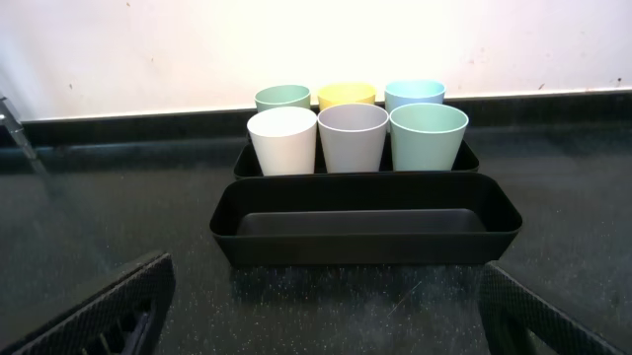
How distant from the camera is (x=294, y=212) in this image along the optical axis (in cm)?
34.8

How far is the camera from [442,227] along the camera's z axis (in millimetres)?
311

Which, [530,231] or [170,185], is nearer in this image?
[530,231]

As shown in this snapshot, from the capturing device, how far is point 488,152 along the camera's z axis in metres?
0.414

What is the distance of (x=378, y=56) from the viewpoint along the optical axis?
0.432 m

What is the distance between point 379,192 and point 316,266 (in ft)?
0.326

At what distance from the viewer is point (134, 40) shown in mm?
458

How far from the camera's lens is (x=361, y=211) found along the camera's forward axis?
33.9 cm

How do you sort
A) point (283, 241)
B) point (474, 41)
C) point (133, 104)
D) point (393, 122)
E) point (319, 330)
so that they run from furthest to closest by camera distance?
point (133, 104), point (474, 41), point (393, 122), point (283, 241), point (319, 330)

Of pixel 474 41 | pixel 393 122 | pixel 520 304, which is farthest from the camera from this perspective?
pixel 474 41

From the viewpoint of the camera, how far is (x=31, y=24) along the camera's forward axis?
1.495ft

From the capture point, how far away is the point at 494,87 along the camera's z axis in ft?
1.460

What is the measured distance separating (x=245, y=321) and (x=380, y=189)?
17.4 cm

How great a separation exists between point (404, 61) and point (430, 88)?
5.7 cm

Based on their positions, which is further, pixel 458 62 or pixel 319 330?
pixel 458 62

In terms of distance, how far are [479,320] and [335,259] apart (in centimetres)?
11.5

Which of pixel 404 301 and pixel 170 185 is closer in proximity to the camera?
pixel 404 301

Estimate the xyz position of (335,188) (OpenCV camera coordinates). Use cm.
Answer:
(2.7, 1.1, 32.7)

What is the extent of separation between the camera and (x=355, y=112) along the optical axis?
0.360 m

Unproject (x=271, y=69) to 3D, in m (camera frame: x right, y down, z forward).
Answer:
(-0.055, -0.158, 0.462)

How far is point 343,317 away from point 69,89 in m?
0.545

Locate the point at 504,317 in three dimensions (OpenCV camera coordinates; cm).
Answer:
(5.2, 3.7, 8.5)

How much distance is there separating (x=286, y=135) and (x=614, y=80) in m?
0.464
